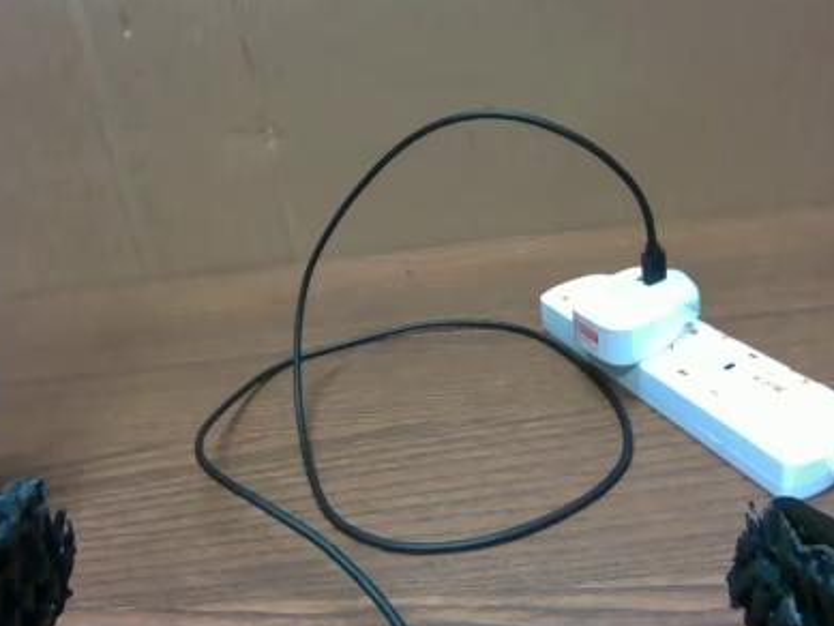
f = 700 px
teleop check: sideways distance from claw to the socket at x=749, y=397? (in millimeters) No need to be exact.
Right by 163 millimeters.

Is the charger at x=633, y=316 within a radius of 100 millimeters around the gripper fingertips? (yes/no)
No.

How far back from the lens is the socket at x=749, y=397? (in millimeters) No need to be exact.
347 millimeters.

